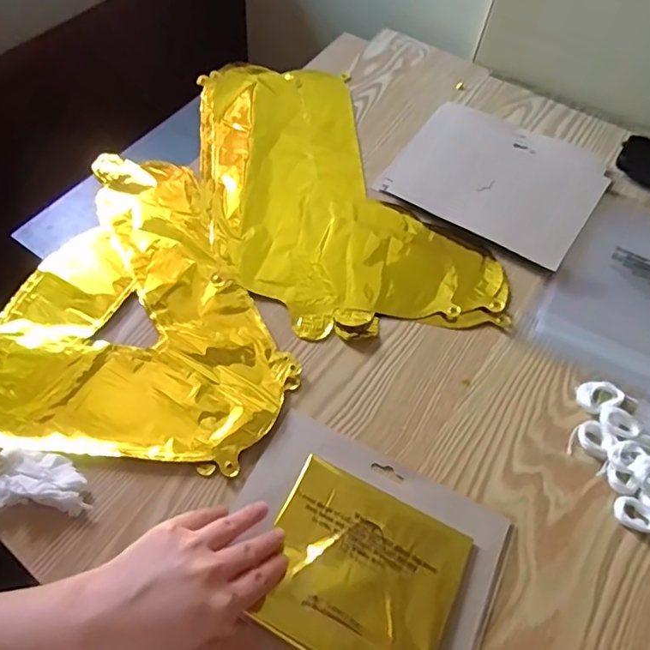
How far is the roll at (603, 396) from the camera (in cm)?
45.9
